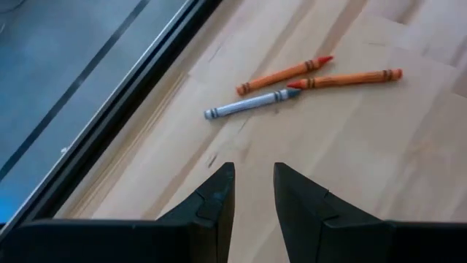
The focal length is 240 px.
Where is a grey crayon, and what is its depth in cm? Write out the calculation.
Position in the image: (276, 97)
Opposite edges: (204, 116), (301, 90)
Apparent size = √((301 − 204)² + (116 − 90)²) = 100 px
Actual size ≈ 9.2 cm
Depth = focal length × actual size ÷ apparent size = 240 × 9.2 ÷ 100 = 22.1 cm
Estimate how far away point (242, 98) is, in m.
0.23
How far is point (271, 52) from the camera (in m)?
0.24
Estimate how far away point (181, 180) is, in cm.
21.9
